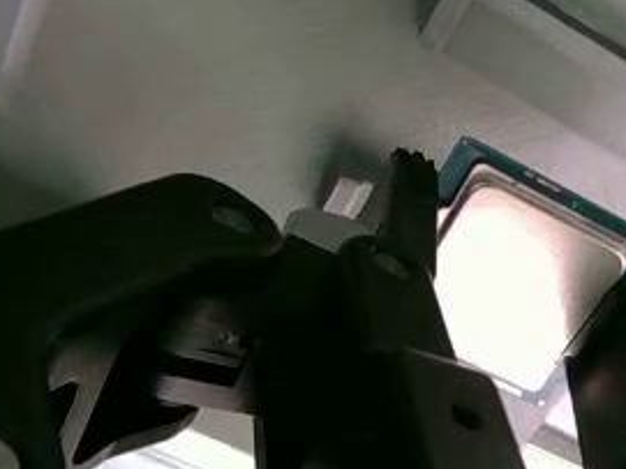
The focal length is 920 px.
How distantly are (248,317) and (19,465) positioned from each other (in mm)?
41

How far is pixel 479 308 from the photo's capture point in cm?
14.7

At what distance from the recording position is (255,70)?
194mm

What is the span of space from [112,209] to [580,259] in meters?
0.073

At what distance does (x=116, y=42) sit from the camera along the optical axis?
197 millimetres

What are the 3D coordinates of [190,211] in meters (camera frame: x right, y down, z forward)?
(-0.014, -0.002, 0.110)

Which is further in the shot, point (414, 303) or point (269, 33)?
point (269, 33)

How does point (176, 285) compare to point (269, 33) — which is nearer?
point (176, 285)

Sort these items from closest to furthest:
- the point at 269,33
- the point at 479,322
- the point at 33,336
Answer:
1. the point at 33,336
2. the point at 479,322
3. the point at 269,33

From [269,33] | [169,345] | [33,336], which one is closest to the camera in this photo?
[33,336]

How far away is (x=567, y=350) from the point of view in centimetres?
14.9

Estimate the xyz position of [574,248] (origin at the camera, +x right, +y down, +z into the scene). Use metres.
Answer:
(0.041, 0.002, 0.140)

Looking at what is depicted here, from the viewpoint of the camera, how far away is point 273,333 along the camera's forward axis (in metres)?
0.110

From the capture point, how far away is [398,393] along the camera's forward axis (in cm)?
8.7

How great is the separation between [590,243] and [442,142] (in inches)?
2.37

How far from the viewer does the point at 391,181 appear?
14.0cm

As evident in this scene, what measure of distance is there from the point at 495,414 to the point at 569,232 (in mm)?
57

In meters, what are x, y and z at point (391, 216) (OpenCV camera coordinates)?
(0.011, -0.002, 0.129)

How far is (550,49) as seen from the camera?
17.2cm

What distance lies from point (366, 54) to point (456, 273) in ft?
0.206

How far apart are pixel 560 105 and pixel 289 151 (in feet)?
0.192

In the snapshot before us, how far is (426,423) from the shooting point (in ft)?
0.273
